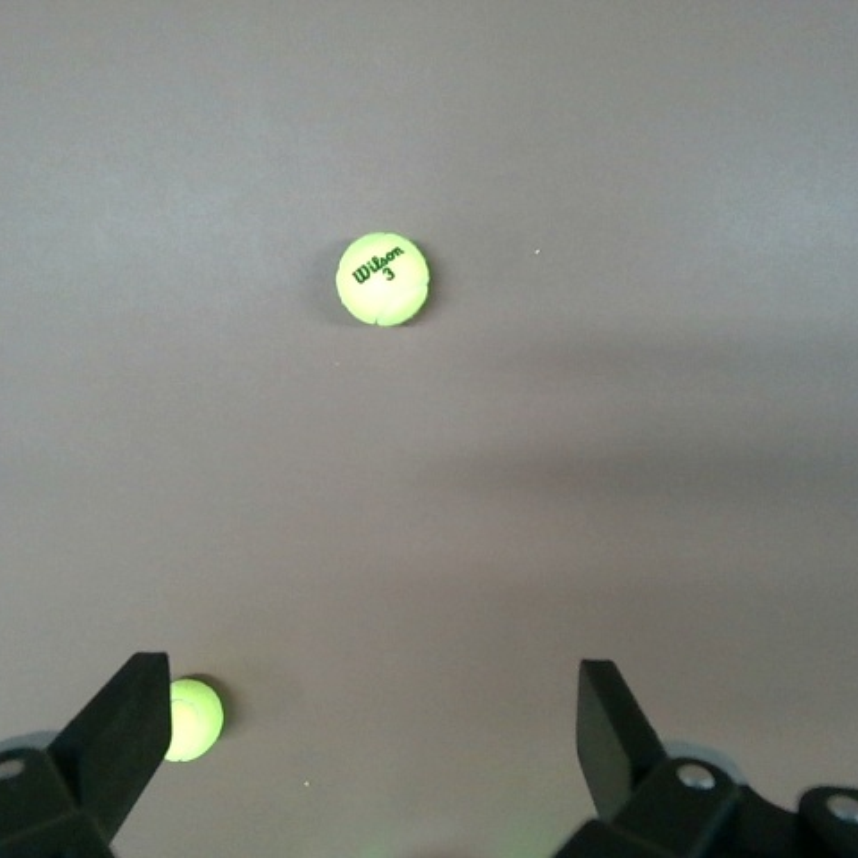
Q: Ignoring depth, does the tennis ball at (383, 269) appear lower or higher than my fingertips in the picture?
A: higher
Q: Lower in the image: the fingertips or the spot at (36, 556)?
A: the fingertips
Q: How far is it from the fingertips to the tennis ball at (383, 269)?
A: 37.4 centimeters
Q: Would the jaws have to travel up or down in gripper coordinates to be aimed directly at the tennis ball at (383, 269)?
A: up
